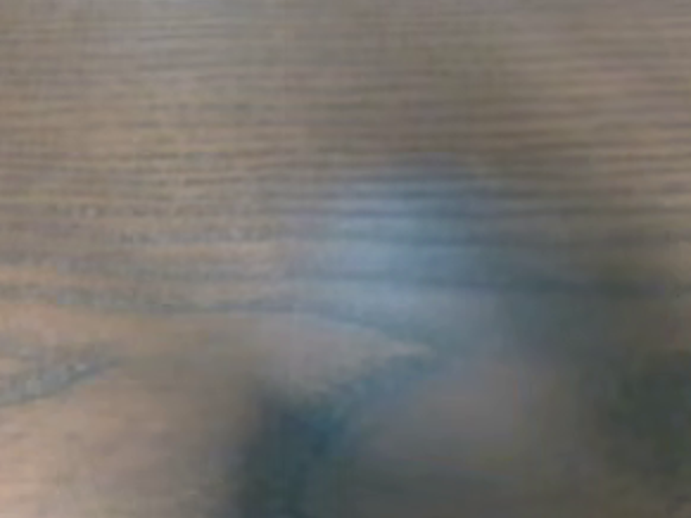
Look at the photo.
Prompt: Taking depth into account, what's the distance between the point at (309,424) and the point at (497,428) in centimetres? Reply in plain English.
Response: From the point at (309,424) to the point at (497,428) it is 4.4cm.

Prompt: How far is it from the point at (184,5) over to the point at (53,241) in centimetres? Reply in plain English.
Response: Taking depth into account, the point at (184,5) and the point at (53,241) are 8.7cm apart.

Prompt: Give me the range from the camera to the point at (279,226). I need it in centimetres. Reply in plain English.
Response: The distance from the camera to the point at (279,226) is 20.5cm.

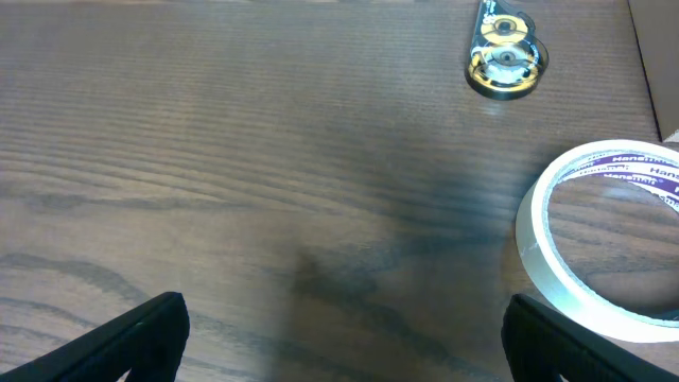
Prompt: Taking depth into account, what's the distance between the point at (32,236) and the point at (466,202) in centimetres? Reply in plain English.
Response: From the point at (32,236) to the point at (466,202) it is 26.7cm.

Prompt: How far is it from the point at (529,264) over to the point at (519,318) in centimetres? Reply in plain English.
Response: Taking depth into account, the point at (529,264) and the point at (519,318) are 8.7cm apart.

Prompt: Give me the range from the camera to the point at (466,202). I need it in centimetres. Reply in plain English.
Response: The distance from the camera to the point at (466,202) is 18.9cm.

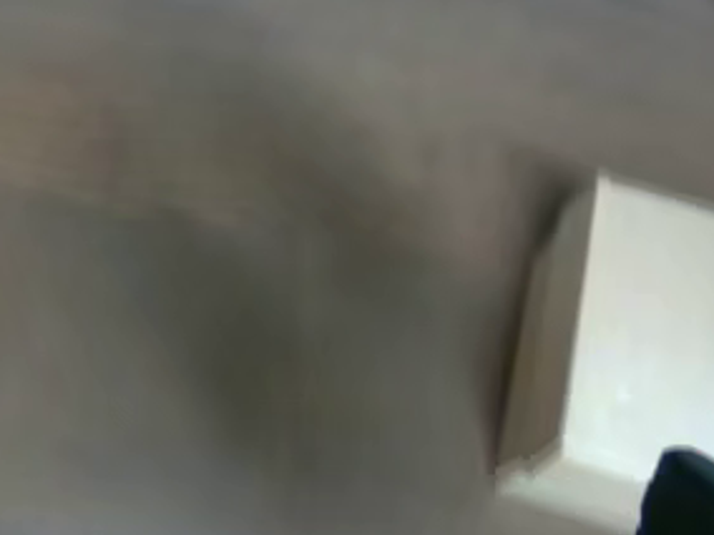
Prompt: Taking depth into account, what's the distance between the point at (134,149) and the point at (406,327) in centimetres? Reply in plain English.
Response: From the point at (134,149) to the point at (406,327) it is 19.2cm.

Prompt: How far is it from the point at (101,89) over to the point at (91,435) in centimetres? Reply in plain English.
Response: Taking depth into account, the point at (101,89) and the point at (91,435) are 21.6cm apart.

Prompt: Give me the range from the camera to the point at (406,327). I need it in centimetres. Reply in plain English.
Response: The distance from the camera to the point at (406,327) is 46.2cm.

